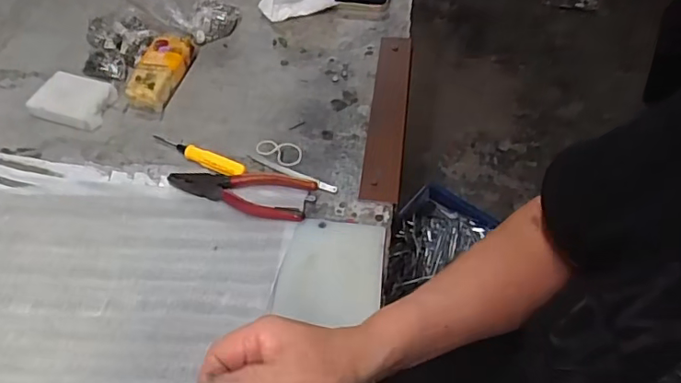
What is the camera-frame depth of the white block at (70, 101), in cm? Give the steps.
Opposite edges: (26, 101), (103, 121)
Actual span across the view ≈ 9.1 cm
Span in the image = √((103 - 26)² + (121 - 101)²) = 80 px
Focal length ≈ 530 px
Depth = focal length × actual span / span in the image = 530 × 9.1 / 80 = 60.3 cm
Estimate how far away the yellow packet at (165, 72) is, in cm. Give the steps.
Opposite edges: (183, 36), (136, 114)
Actual span across the view ≈ 10.9 cm
Span in the image = √((183 - 136)² + (114 - 36)²) = 91 px
Depth = focal length × actual span / span in the image = 530 × 10.9 / 91 = 63.5 cm
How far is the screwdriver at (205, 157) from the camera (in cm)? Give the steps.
Opposite edges: (153, 136), (244, 173)
Actual span across the view ≈ 10.5 cm
Span in the image = √((244 - 153)² + (173 - 136)²) = 98 px
Depth = focal length × actual span / span in the image = 530 × 10.5 / 98 = 56.8 cm
